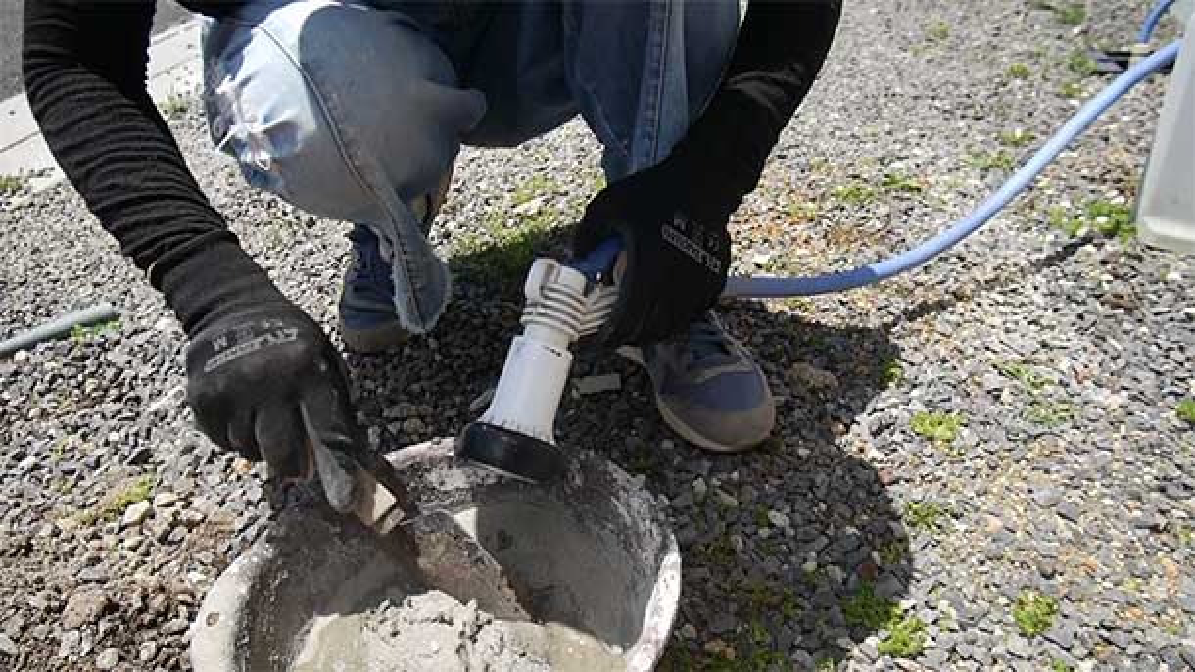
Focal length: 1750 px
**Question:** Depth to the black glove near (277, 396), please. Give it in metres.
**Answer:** 1.319 metres

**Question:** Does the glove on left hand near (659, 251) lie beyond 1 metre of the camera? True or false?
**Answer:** true

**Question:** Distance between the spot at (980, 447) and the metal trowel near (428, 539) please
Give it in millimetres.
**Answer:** 546 millimetres

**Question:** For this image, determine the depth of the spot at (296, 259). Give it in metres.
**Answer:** 2.040 metres

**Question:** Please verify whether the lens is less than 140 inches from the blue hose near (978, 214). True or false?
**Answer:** true

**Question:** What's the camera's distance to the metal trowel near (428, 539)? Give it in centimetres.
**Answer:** 150.9 centimetres

